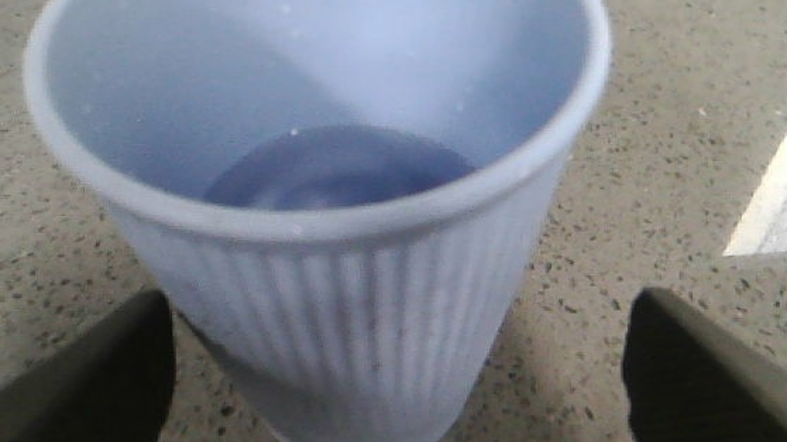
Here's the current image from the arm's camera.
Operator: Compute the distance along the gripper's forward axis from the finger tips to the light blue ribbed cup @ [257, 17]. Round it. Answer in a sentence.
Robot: Ignoring sideways offset, the light blue ribbed cup @ [257, 17] is ahead of the fingertips along the gripper's axis by 0.03 meters.
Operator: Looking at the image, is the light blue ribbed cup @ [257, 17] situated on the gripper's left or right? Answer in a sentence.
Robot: With respect to the fingers, the light blue ribbed cup @ [257, 17] is located on the left.
